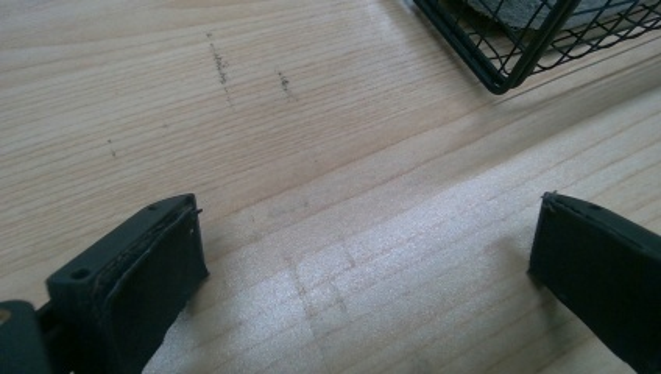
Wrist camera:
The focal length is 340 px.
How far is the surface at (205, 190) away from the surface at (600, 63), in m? 0.157 m.
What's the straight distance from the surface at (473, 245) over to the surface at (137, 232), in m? 0.087 m.
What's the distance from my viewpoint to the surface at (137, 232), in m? 0.065 m.
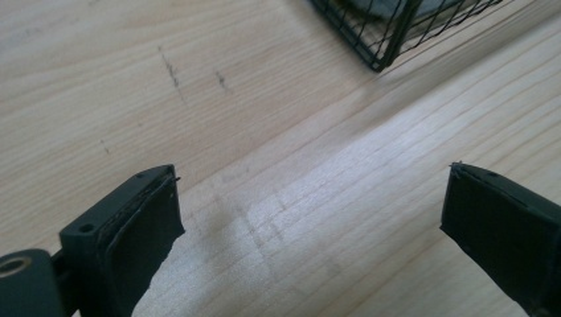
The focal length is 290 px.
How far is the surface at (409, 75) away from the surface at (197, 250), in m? 0.128 m.
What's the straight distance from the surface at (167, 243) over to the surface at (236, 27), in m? 0.126 m.
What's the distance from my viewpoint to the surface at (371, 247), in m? 0.115 m.
